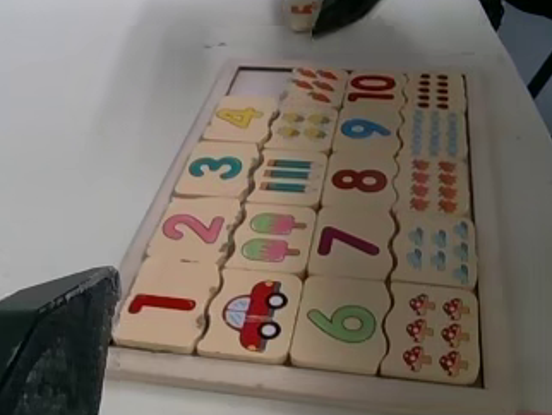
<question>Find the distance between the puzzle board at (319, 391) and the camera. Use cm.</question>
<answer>19.1 cm.</answer>
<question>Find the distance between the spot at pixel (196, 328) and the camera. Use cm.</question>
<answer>20.8 cm.</answer>
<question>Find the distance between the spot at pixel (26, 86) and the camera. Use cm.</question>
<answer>34.8 cm.</answer>
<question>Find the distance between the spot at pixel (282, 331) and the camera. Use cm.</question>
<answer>20.6 cm.</answer>
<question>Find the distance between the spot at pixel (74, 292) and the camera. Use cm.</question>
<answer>8.3 cm.</answer>
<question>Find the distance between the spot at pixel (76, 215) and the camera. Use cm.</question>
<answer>26.3 cm.</answer>
